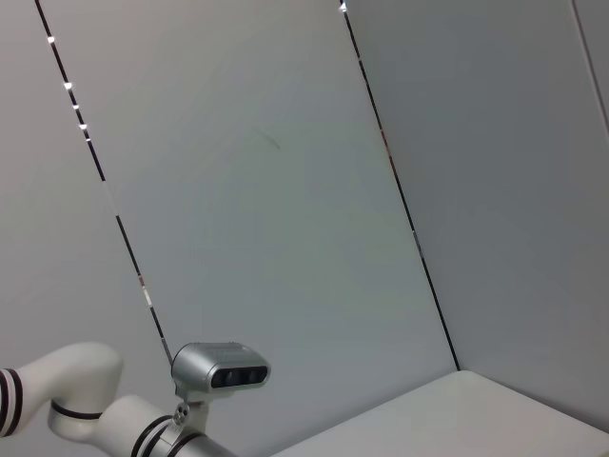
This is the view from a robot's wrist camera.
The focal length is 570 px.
Q: Find the distance between the pale grey panelled wall at pixel (286, 190) and the camera. A rough figure will do.
A: The depth is 82cm.
Q: Find the distance between the spot at pixel (536, 355) and the camera. A rough figure will do.
A: The depth is 70cm.
Q: Find the distance between the spot at pixel (295, 202) and the camera. A rough figure will do.
A: The depth is 82cm.
Q: Find the distance between the spot at pixel (359, 49) and the camera. A rough figure will do.
A: The depth is 84cm.
